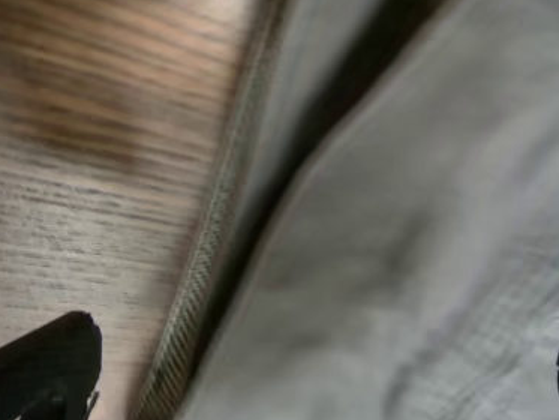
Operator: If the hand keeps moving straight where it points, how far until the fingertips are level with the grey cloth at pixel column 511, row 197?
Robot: 6.5 centimetres.
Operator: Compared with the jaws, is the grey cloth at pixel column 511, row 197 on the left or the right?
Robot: Right.
